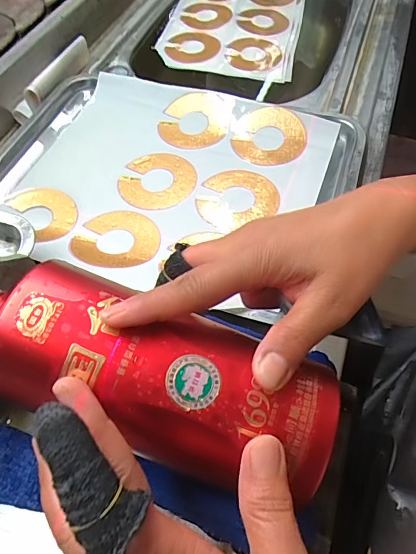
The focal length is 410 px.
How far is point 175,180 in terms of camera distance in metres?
0.44

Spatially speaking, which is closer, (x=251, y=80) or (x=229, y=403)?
(x=229, y=403)

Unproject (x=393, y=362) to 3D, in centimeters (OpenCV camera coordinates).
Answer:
(18.8, 8.7, 41.3)

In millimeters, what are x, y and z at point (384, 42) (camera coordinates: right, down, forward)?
(253, -337, 584)

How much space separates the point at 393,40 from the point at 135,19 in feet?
1.28

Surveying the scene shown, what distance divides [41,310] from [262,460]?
12.4cm

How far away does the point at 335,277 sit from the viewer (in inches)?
8.02

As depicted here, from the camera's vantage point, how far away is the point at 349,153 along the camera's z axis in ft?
1.44

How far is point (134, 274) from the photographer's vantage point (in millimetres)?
366

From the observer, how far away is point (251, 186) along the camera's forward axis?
428 millimetres

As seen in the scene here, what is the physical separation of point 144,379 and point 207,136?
0.36 meters

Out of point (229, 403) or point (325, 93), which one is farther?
point (325, 93)

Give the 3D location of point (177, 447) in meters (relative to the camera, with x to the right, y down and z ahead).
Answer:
(-0.015, 0.085, 0.202)

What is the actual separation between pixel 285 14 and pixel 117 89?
0.36 m

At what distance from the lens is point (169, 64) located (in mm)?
611

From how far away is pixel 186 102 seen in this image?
49.9cm

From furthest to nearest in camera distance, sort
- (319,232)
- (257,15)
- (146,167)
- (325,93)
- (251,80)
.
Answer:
(257,15), (251,80), (325,93), (146,167), (319,232)

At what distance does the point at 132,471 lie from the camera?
0.18 meters

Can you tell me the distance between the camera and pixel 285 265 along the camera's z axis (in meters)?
0.21

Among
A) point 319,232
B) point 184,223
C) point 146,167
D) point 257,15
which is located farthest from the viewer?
point 257,15

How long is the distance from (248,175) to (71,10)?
1.300 ft

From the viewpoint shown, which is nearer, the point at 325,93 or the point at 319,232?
the point at 319,232

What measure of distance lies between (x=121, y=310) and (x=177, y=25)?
2.087 ft
